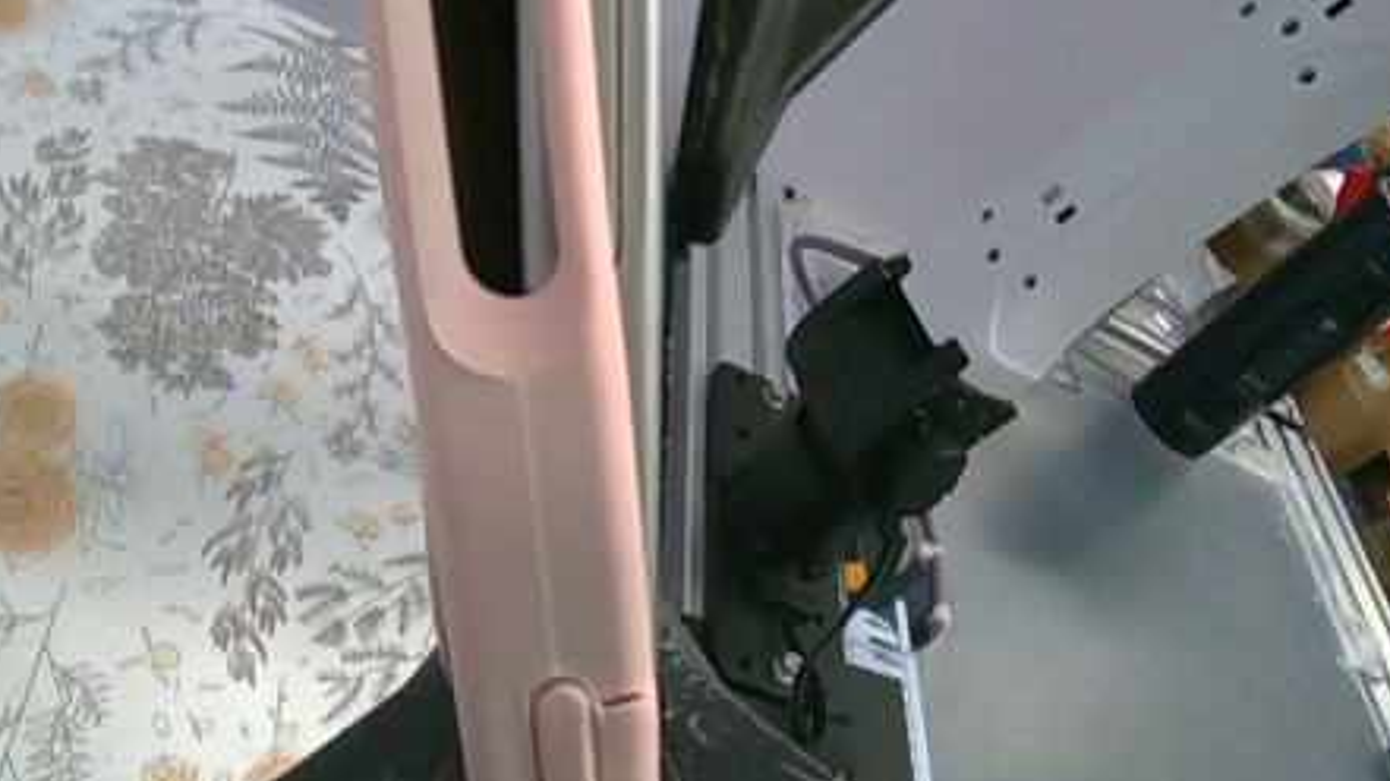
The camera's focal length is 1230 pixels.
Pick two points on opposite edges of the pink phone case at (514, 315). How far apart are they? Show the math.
Physical size ≈ 1.1 cm
Edges: (409, 326), (616, 305)
Size in pixels = √((616 − 409)² + (326 − 305)²) = 208 px
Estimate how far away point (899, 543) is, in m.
0.63
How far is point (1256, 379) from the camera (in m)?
0.81
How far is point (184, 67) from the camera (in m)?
0.61
